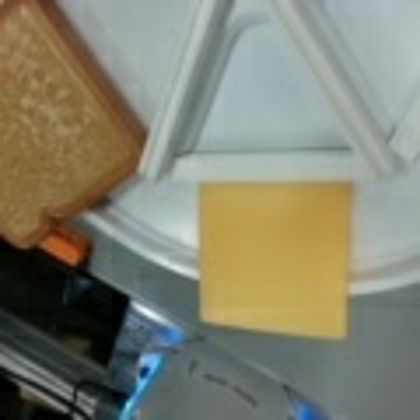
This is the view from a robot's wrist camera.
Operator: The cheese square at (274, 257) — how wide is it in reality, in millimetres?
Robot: About 62 millimetres
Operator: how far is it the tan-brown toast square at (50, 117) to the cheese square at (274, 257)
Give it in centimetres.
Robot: About 10.8 centimetres
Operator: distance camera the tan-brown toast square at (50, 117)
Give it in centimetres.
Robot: About 21.8 centimetres
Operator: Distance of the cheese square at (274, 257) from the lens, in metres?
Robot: About 0.215 metres
